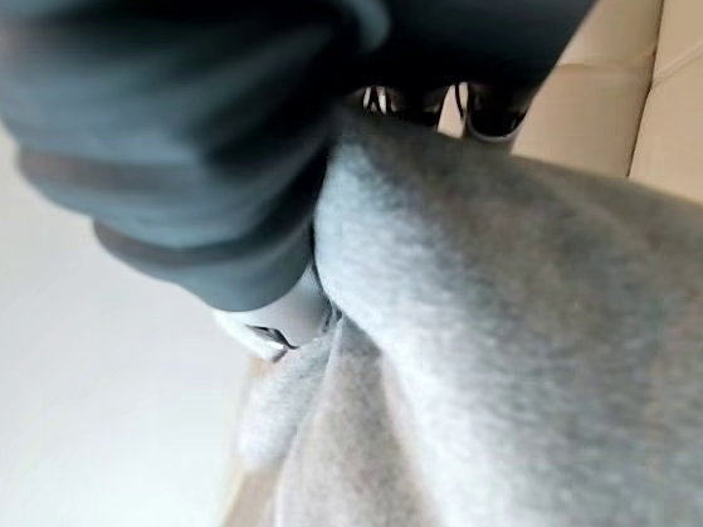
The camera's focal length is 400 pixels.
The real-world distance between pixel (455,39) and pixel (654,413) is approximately 2.9 inches.
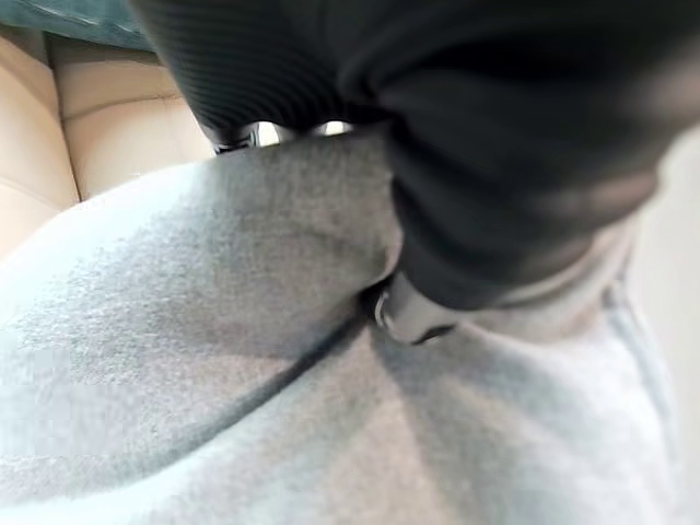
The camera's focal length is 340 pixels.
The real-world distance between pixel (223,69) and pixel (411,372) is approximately 3.2 inches.
